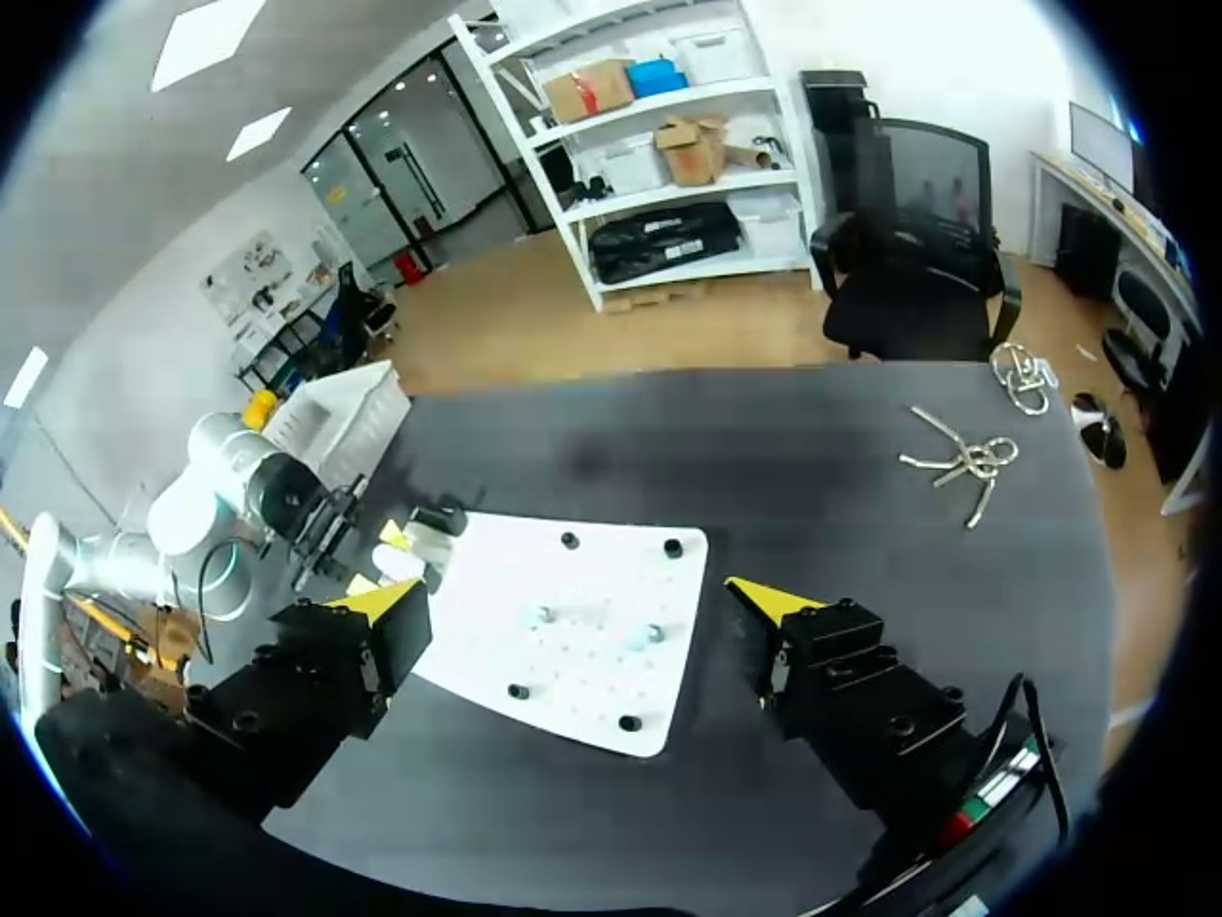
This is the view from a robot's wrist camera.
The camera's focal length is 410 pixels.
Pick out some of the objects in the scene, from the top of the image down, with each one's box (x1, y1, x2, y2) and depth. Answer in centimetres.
cardboard box: [655, 117, 726, 187], 120.4 cm
white storage bin: [601, 134, 668, 195], 138.6 cm
white metal shelf: [563, 168, 798, 224], 129.8 cm
white storage bin: [727, 189, 804, 258], 143.6 cm
white metal shelf: [598, 248, 810, 294], 163.3 cm
black mesh office chair: [292, 262, 397, 380], 258.5 cm
white plastic basket: [263, 361, 411, 489], 64.8 cm
white perforated board: [414, 514, 708, 757], 25.3 cm

